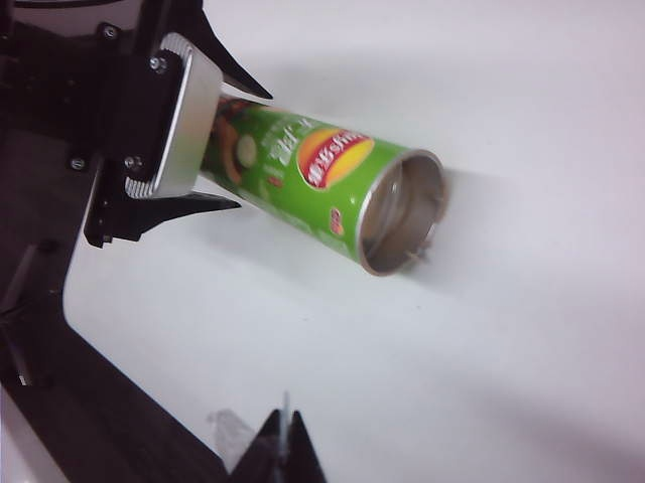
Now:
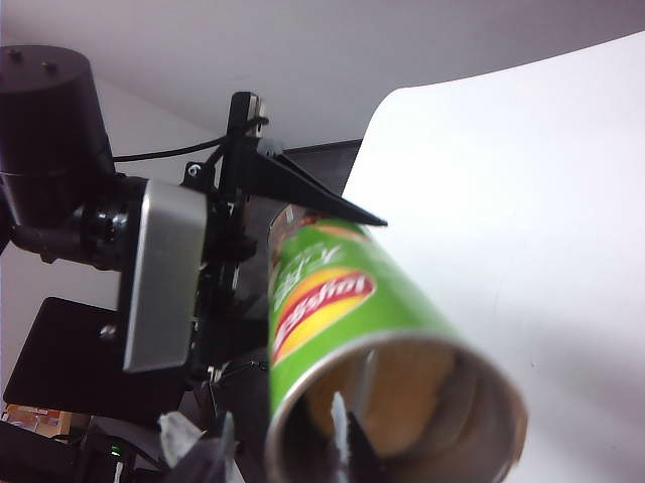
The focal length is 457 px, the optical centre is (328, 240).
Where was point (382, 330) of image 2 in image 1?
moved
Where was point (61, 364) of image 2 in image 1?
out of view
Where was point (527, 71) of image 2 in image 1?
out of view
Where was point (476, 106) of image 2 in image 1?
out of view
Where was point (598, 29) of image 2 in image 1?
out of view
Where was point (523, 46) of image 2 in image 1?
out of view
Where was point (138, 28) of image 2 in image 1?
out of view
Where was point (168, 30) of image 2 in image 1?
out of view
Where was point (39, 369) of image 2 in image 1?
out of view
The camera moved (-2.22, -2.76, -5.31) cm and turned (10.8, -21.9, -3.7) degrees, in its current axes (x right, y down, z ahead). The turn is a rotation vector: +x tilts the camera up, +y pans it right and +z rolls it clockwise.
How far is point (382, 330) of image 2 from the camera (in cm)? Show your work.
Same point in image 1: it moved, so can't triangulate
Depth by eye ≈ 12.1 cm
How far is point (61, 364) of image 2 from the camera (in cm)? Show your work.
Same point in image 1: out of view, so can't triangulate
Depth by eye ≈ 136.8 cm
